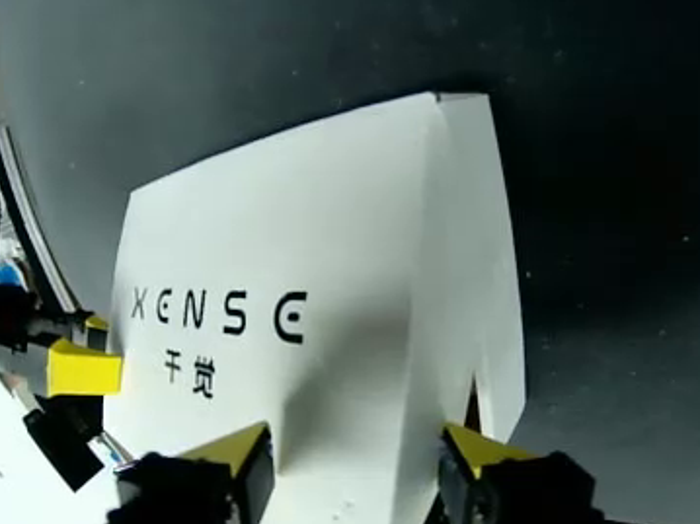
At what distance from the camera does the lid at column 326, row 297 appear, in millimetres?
~117 mm
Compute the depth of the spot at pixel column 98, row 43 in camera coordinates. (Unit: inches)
~9.4 in
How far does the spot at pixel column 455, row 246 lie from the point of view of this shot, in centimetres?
~11.5 cm
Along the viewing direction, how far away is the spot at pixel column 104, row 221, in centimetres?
~35.9 cm
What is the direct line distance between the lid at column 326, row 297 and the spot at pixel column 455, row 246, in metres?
~0.040 m
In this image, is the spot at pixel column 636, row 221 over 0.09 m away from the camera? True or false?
true
